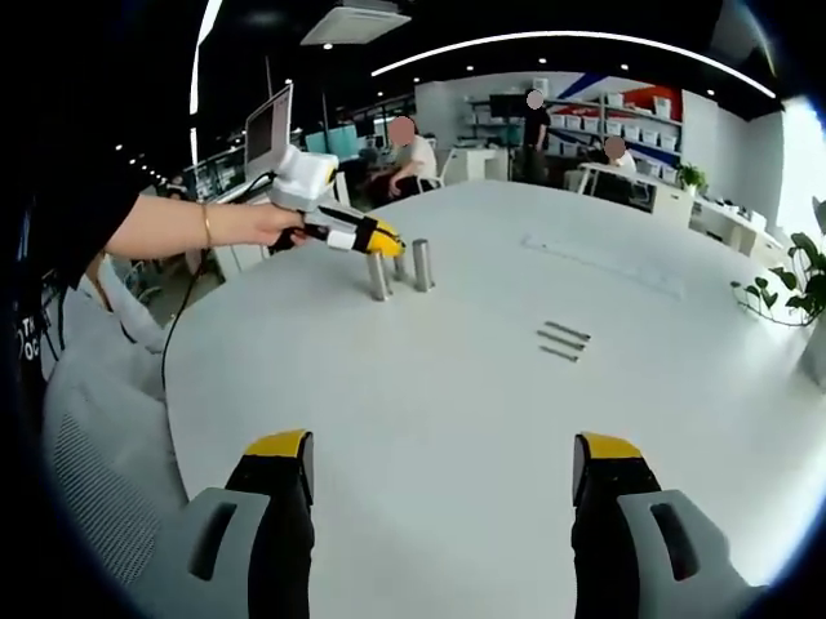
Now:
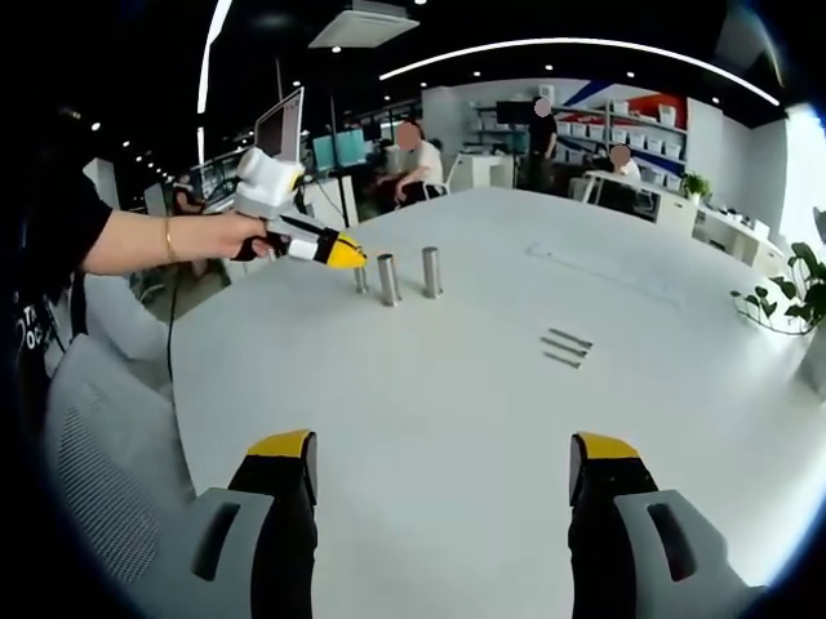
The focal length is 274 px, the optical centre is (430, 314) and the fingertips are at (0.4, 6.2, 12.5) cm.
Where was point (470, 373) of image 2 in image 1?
[464, 369]
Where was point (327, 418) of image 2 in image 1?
[320, 416]
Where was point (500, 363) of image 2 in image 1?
[494, 358]
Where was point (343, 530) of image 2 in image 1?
[345, 529]
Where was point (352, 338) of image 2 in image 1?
[345, 333]
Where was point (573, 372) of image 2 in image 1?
[571, 366]
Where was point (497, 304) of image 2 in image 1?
[491, 298]
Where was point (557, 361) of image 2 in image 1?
[554, 355]
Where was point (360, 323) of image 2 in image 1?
[354, 317]
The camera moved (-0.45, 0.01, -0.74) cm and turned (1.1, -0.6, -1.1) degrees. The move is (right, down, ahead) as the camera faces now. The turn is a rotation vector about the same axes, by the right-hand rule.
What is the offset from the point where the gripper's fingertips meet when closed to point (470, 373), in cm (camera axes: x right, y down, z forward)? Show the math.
In image 1: (464, 369)
Lens distortion: small
Without the rotation = (464, 369) rotated by (-1.1, 0.6, 1.1) degrees = (466, 375)
Shift in x = 466 - 470 = -4 px, too small to triangulate
Depth by eye ≈ 24.6 cm
Right of the camera ≈ 3.7 cm
Down from the camera ≈ 5.5 cm
From the fingertips = (right, down, depth) - fingertips = (3.7, 5.5, 24.6) - (0.4, 6.2, 12.5) = (3.3, -0.7, 12.1) cm
Between the fingers? no
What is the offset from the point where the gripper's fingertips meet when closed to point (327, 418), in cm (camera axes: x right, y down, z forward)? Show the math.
In image 1: (320, 416)
Lens distortion: too large to triangulate
Depth by eye ≈ 21.1 cm
Right of the camera ≈ -8.9 cm
Down from the camera ≈ 9.0 cm
From the fingertips = (right, down, depth) - fingertips = (-8.9, 9.0, 21.1) - (0.4, 6.2, 12.5) = (-9.3, 2.8, 8.6) cm
Between the fingers? no
